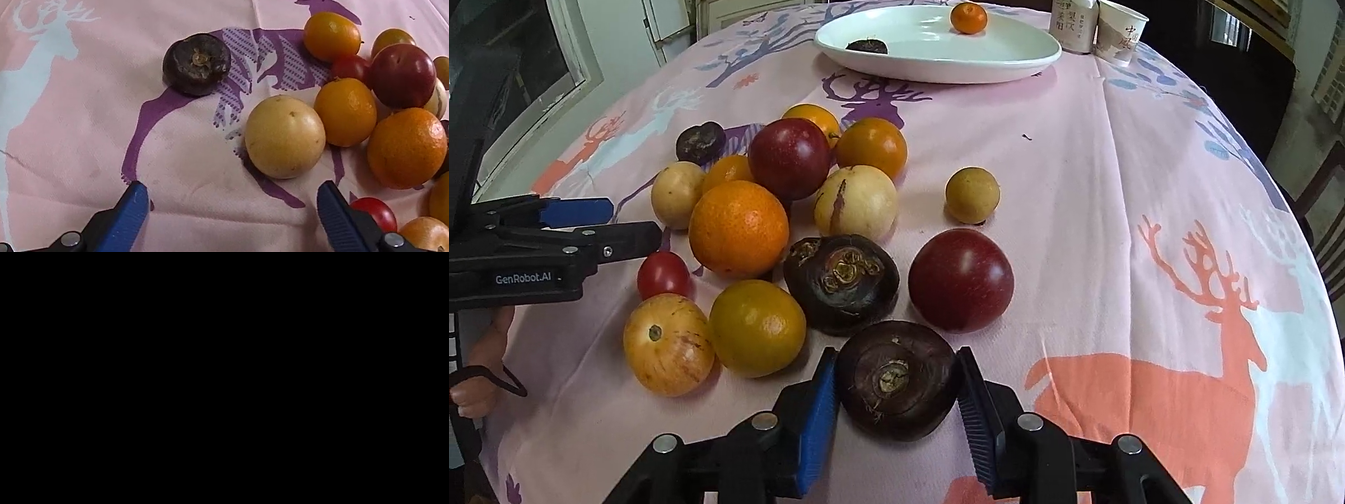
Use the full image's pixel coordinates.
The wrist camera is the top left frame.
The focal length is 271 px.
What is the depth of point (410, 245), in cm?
6.5
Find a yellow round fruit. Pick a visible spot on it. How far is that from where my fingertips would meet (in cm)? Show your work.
Where the fingertips would meet: pixel (231, 186), depth ≈ 13.1 cm
Yellow round fruit: pixel (285, 136), depth ≈ 11.6 cm
Ahead = object depth − fingertip depth = 11.6 − 13.1 = -1.5 cm
Right of the fingertips ≈ 2.3 cm
Down from the fingertips ≈ -2.6 cm
Straight-line distance = √(ahead² + right² + down²) = √((-1.5)² + 2.3² + (-2.6)²) = 3.8 cm
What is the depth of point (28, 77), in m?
0.158
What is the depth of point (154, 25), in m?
0.193
